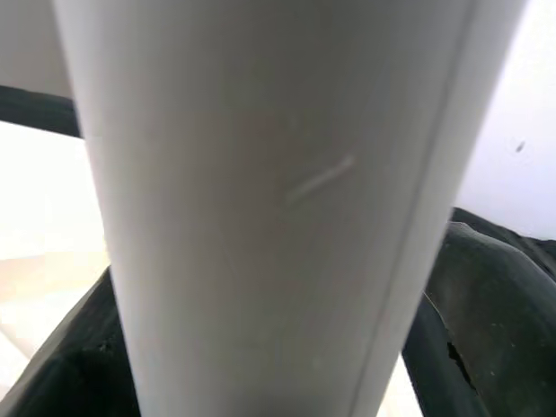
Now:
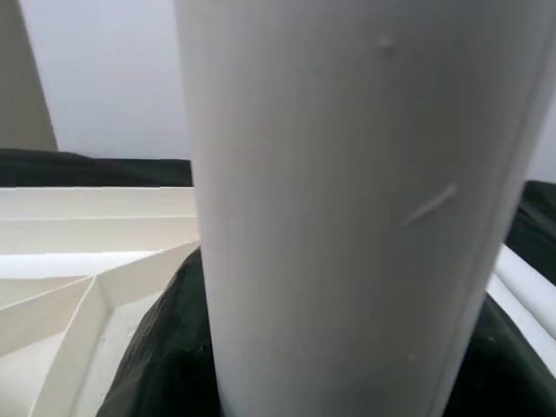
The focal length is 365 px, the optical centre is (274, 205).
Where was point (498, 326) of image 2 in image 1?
on the gripper
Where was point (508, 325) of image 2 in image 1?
on the gripper
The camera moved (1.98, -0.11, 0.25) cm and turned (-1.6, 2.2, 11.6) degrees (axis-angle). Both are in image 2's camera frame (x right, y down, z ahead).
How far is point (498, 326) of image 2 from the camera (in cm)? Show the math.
In image 1: it moves with the camera, so can't triangulate
Depth by eye ≈ 6.6 cm
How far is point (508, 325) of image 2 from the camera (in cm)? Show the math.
In image 1: it moves with the camera, so can't triangulate
Depth by eye ≈ 6.6 cm
